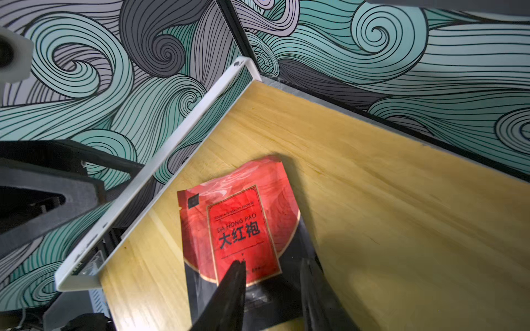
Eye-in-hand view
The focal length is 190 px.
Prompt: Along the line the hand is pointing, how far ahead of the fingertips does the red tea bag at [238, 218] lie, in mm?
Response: Looks like 25 millimeters.

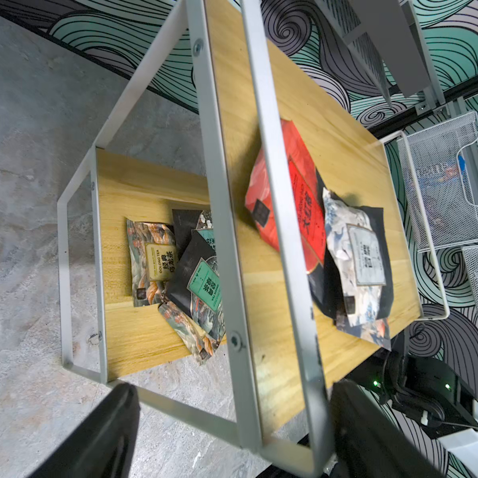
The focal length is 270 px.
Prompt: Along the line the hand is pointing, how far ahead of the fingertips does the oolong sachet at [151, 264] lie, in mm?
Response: Looks like 164 millimeters.

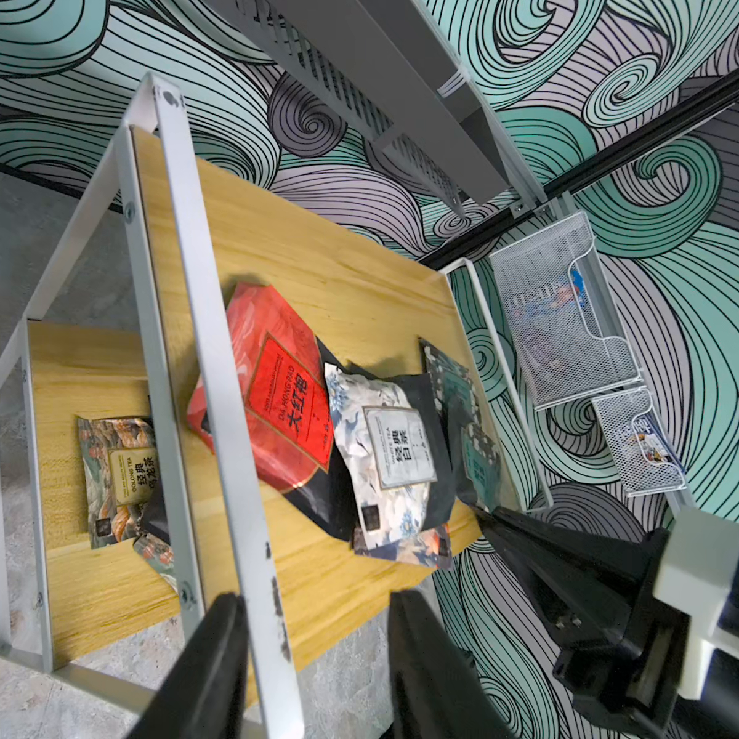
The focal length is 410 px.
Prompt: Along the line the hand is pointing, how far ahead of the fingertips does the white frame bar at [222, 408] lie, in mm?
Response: Looks like 43 millimeters.

